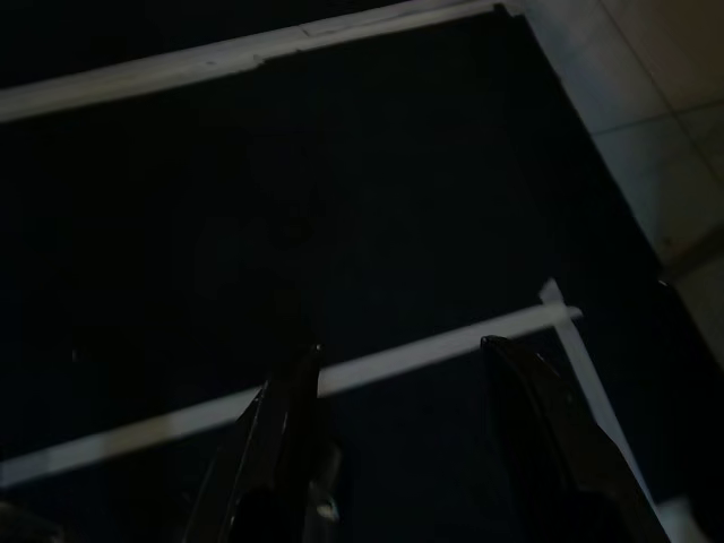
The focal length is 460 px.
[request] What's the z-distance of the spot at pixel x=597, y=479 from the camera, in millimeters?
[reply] It's about 66 millimeters away.
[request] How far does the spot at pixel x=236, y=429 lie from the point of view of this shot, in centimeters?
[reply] Looks like 7.7 centimeters.
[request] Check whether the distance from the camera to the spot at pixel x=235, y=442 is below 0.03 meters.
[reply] no
